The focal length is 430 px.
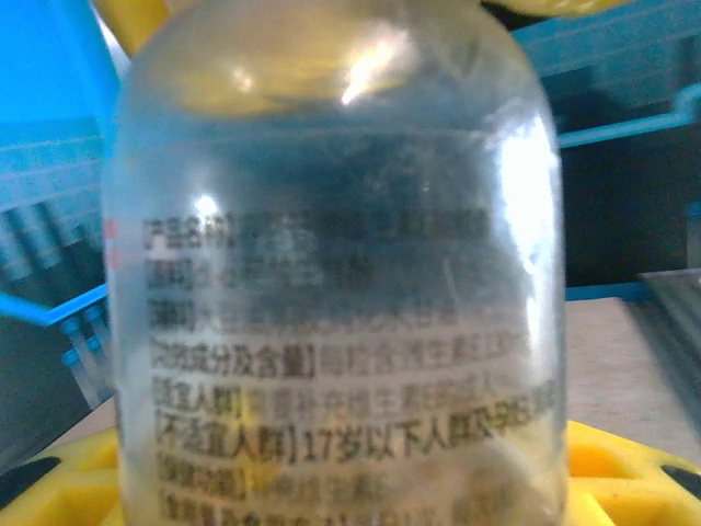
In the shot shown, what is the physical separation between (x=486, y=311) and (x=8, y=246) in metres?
0.659

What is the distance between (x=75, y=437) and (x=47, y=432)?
0.120 feet

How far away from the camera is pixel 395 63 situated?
0.053 m

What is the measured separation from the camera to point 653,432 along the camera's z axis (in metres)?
0.345

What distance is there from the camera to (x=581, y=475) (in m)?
0.068

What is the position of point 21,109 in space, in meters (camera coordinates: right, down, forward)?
(-0.439, -0.205, 0.563)

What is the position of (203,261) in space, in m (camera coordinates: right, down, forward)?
(-0.017, 0.000, 0.051)

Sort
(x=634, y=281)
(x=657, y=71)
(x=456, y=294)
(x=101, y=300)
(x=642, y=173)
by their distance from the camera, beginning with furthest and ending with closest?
1. (x=101, y=300)
2. (x=634, y=281)
3. (x=642, y=173)
4. (x=657, y=71)
5. (x=456, y=294)

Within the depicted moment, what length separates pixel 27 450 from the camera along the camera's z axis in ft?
1.721

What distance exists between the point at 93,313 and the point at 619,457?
70.7cm

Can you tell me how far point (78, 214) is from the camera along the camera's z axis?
62.3 centimetres

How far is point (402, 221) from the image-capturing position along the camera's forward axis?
0.050 m

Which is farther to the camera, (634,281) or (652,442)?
(634,281)

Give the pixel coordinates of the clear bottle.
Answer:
(340, 219)

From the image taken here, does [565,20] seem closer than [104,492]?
No

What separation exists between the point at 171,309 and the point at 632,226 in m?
0.667

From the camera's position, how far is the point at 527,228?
0.184 ft

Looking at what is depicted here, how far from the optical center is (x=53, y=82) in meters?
0.607
